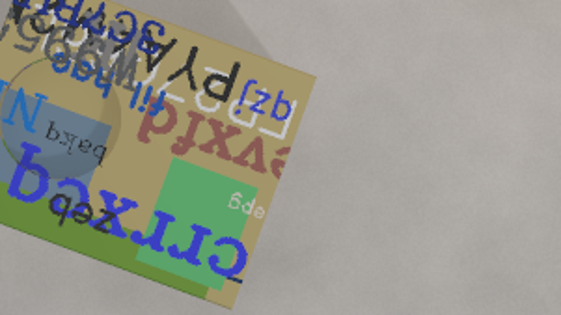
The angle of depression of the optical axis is 84°.
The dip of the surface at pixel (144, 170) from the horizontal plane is 0°.
